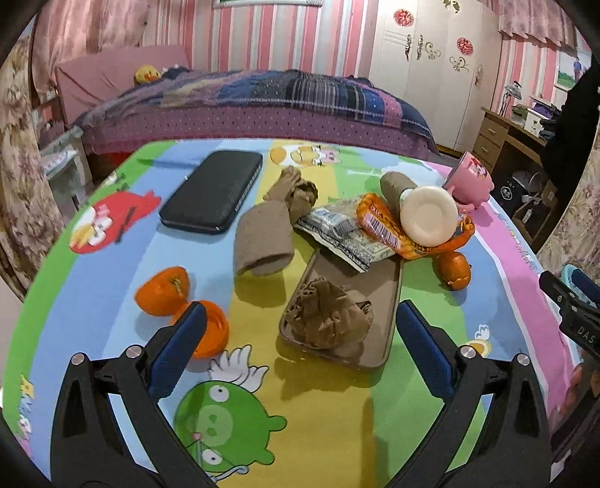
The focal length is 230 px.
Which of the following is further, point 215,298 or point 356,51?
point 356,51

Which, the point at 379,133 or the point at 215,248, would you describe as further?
the point at 379,133

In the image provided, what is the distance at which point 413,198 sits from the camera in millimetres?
198

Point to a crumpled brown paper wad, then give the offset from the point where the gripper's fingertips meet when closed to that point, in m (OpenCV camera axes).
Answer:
(330, 319), offset (0.016, 0.008, -0.012)

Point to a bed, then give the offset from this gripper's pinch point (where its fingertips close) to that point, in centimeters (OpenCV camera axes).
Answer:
[263, 98], offset (-16.2, -64.9, 74.4)

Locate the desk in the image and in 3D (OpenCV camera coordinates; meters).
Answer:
(338, 432), at (0.022, 0.113, 0.100)

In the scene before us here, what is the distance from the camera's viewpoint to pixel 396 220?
0.739ft

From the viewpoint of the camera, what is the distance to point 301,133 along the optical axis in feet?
3.140

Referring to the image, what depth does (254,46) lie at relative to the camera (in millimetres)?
2054

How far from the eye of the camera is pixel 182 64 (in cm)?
199.7

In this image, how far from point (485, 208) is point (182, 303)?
1.452ft

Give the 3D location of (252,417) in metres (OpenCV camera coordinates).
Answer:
(-0.028, 0.104, 0.103)

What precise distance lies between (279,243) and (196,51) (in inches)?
130.88

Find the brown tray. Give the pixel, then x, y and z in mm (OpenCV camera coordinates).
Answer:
(384,294), at (67, 44, 171)

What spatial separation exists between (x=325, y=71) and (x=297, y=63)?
1.140ft

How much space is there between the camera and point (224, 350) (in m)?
0.133

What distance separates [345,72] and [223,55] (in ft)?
5.066

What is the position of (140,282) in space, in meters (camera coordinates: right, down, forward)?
(-0.135, 0.037, 0.160)

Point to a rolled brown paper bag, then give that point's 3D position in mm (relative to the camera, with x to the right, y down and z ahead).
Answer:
(270, 229), at (-22, -7, 174)

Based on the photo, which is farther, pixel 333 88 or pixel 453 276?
pixel 333 88

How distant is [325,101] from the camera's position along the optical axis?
0.874 meters

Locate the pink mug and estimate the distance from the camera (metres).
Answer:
[471, 180], 0.266 metres

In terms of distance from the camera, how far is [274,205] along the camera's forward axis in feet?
0.615
